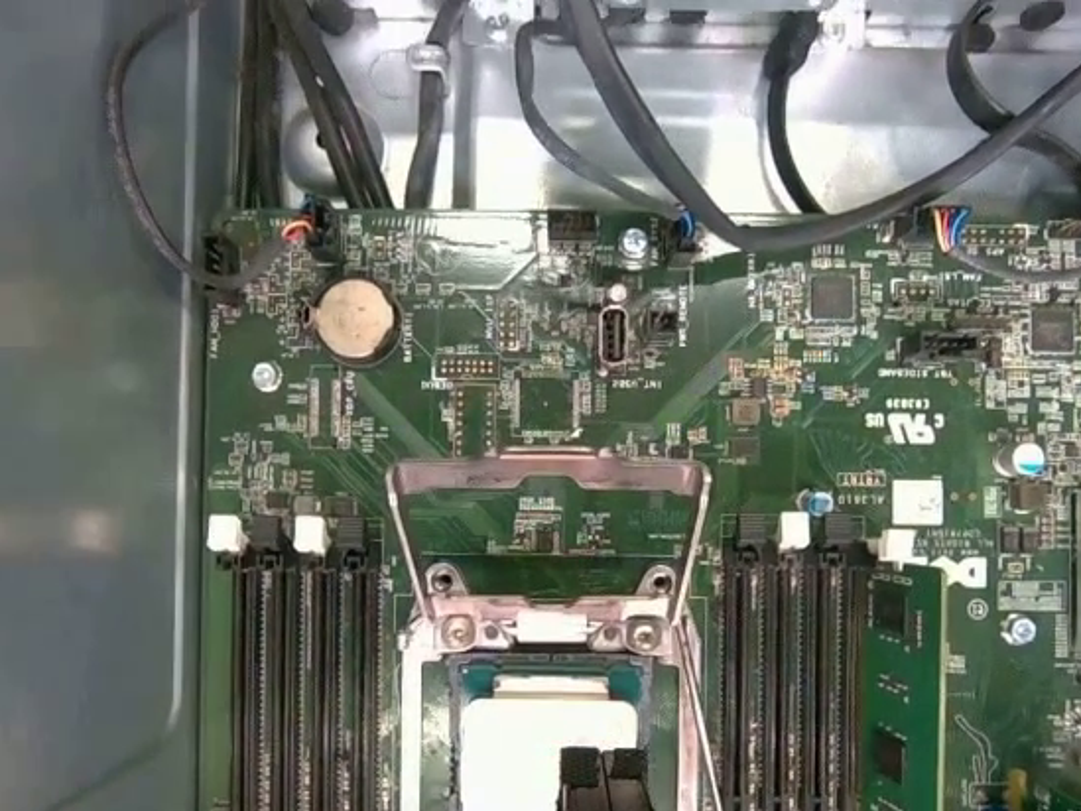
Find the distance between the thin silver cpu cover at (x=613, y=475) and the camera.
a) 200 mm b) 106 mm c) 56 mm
a) 200 mm
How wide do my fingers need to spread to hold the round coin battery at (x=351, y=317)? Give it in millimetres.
21 mm
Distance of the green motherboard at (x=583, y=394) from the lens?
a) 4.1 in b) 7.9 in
b) 7.9 in
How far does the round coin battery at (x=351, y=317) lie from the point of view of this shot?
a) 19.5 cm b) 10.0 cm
a) 19.5 cm
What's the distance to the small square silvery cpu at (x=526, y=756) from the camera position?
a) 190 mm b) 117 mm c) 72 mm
a) 190 mm
